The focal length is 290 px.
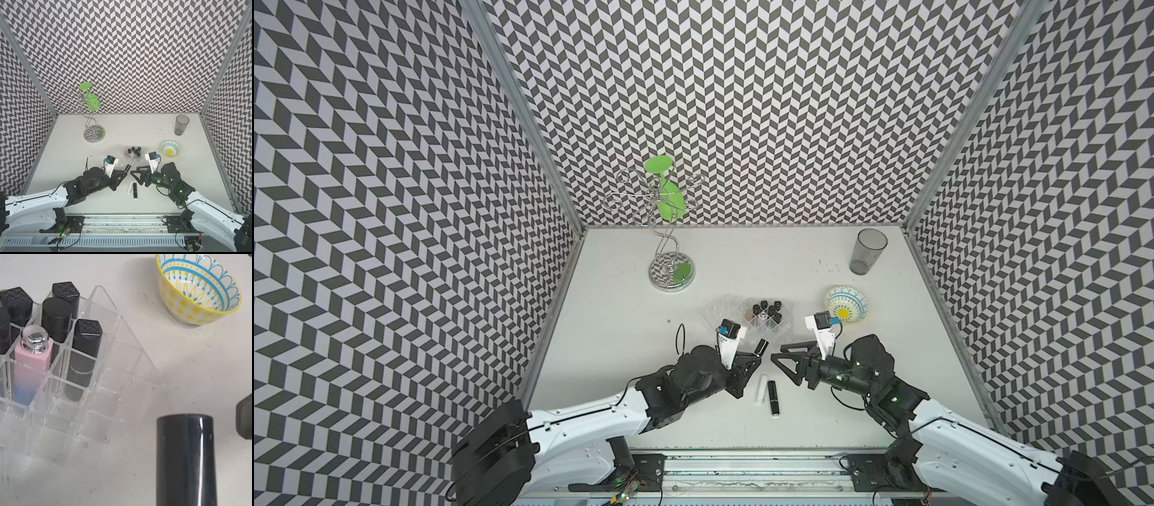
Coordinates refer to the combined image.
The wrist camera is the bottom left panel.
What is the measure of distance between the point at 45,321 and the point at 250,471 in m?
0.241

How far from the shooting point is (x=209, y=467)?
0.100 meters

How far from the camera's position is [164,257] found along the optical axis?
0.390m

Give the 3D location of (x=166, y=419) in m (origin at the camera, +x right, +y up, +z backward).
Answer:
(0.016, -0.014, -0.104)

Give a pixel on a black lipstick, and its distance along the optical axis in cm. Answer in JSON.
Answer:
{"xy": [185, 469], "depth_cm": 9.8}

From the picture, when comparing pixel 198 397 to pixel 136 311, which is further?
pixel 136 311

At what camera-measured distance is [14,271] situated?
363 mm

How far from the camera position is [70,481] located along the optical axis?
0.796 ft

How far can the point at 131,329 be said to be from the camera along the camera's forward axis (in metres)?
0.363

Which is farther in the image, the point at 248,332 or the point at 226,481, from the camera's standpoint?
the point at 248,332

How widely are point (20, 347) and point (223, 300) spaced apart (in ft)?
0.961

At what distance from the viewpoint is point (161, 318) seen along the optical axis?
0.394 m

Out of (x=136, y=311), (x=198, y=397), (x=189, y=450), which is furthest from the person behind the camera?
(x=136, y=311)

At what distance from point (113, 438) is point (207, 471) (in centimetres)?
18.1

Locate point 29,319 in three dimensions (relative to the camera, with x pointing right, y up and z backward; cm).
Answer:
(-6.6, 4.0, -22.8)

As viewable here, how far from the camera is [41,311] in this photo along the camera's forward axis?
9.18 inches

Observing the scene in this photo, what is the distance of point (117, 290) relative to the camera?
40.1 cm

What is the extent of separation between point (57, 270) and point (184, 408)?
0.225m
